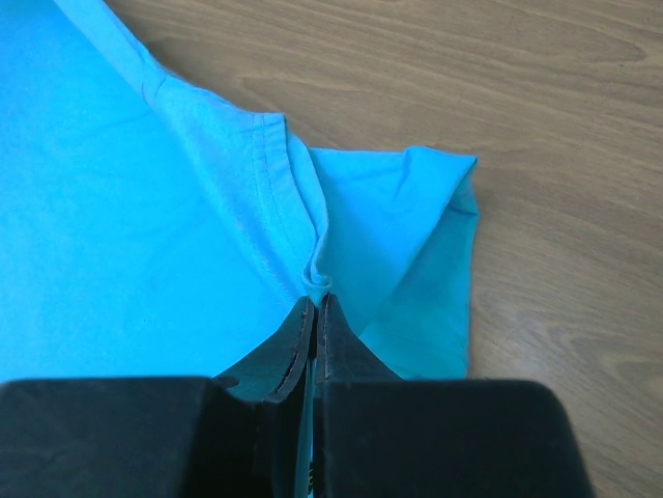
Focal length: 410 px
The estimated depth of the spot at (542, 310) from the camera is 214 mm.
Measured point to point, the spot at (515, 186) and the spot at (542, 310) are 70 mm apart.
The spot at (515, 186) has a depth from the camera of 231 mm.
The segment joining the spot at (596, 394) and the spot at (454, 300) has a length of 81 mm.
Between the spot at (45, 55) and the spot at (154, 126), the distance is 156 mm.
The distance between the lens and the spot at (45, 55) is 367 mm.
